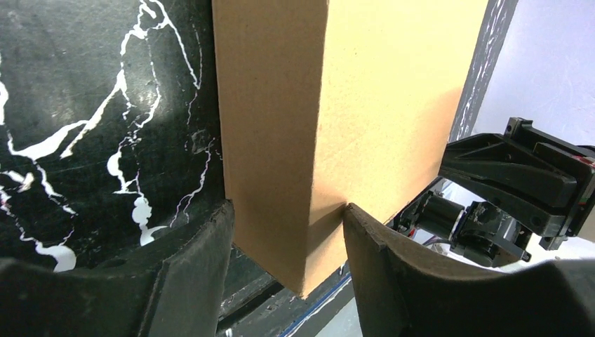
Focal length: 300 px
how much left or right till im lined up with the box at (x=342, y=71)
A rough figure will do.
right 0.02 m

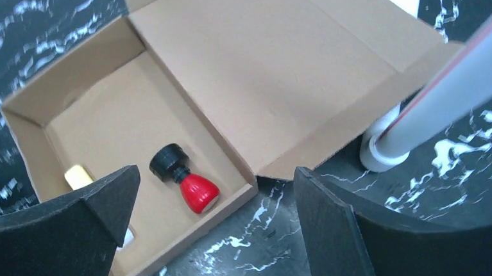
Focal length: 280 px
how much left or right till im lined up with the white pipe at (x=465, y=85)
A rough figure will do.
right 0.12 m

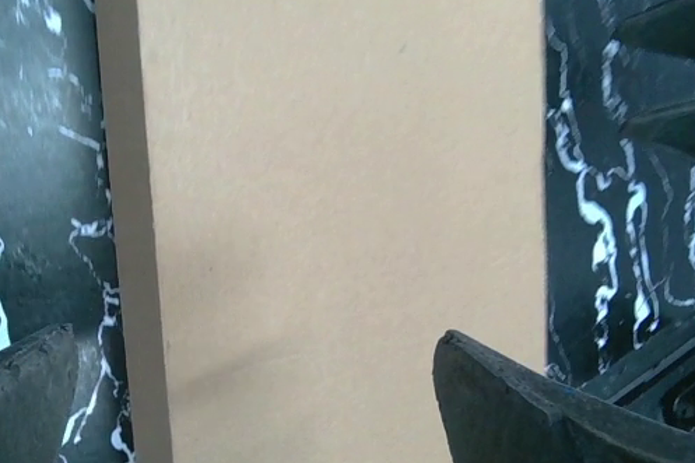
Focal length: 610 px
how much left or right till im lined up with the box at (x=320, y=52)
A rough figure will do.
right 0.02 m

